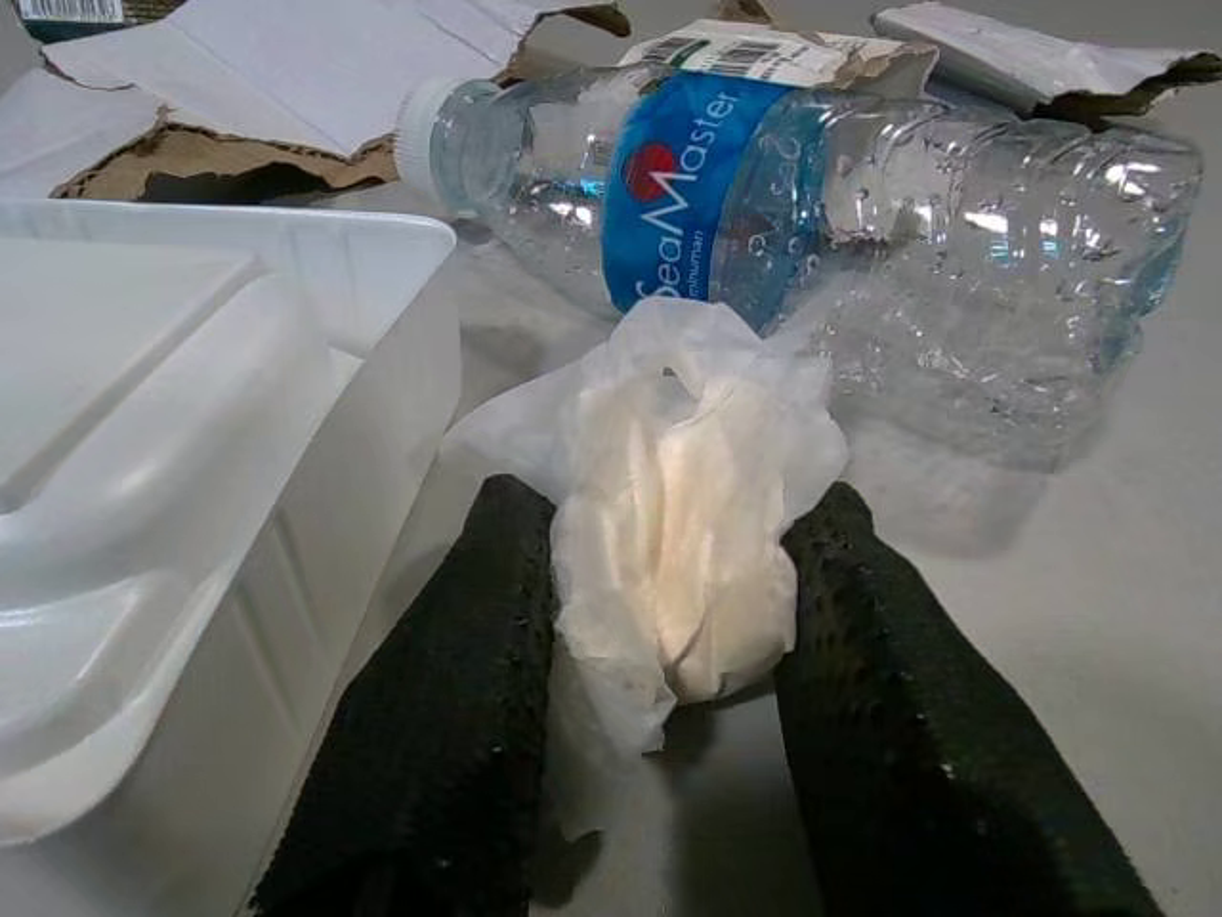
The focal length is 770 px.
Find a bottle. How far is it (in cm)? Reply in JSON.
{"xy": [974, 258], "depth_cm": 11.8}
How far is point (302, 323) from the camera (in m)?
0.114
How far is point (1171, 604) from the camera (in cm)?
10.9
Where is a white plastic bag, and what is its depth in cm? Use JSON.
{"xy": [684, 440], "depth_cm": 9.0}
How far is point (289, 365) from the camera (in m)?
0.105
